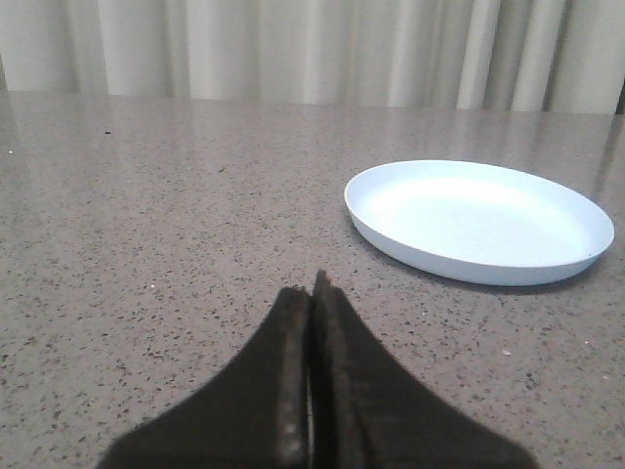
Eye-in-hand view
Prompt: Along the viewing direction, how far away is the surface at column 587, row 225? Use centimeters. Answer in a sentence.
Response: That's 34.3 cm.

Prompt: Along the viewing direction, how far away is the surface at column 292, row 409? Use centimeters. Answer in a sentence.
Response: That's 6.8 cm.

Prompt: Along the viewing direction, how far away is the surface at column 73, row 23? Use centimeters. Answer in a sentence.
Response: That's 72.0 cm.

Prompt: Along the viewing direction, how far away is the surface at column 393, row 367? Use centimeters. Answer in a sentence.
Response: That's 8.2 cm.

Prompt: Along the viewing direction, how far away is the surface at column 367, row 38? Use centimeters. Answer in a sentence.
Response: That's 72.8 cm.

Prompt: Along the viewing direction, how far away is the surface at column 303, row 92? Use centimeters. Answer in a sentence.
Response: That's 74.4 cm.

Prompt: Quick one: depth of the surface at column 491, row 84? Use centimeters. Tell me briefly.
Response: Estimated at 75.0 cm.

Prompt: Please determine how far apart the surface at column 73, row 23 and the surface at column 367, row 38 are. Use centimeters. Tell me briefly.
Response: 44.0 cm

